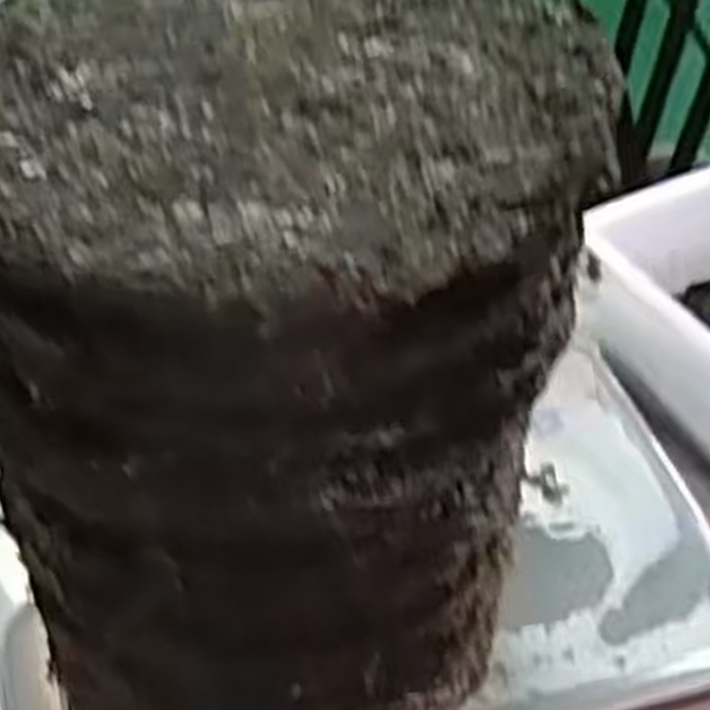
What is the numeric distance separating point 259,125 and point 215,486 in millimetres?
103

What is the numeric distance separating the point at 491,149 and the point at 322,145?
0.05 m

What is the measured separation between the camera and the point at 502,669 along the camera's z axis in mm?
569

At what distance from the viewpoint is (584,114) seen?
1.169ft

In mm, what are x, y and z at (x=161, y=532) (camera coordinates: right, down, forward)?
(-58, 53, 362)

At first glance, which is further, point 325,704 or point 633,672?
point 633,672

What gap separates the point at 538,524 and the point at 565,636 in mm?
70

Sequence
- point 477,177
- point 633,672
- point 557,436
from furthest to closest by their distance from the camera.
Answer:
1. point 557,436
2. point 633,672
3. point 477,177

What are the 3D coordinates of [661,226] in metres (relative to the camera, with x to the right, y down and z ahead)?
(0.219, -0.089, 0.919)

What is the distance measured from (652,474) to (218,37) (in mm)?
376

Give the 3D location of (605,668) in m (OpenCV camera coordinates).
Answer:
(0.119, 0.148, 0.573)

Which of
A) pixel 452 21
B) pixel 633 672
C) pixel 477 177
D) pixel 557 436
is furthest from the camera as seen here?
pixel 557 436

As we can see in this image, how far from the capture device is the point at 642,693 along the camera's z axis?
1.872 feet

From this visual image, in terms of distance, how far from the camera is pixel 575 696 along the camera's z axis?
0.56 meters

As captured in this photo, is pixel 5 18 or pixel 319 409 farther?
pixel 5 18

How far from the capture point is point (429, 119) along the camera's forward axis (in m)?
0.36

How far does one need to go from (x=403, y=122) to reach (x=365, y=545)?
0.13 m

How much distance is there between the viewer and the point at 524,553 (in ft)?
2.03

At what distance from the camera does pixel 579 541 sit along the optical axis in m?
0.63

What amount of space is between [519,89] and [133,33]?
4.80 inches

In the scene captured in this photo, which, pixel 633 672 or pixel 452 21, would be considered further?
pixel 633 672

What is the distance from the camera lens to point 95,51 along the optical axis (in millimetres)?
389

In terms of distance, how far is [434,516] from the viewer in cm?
40.9
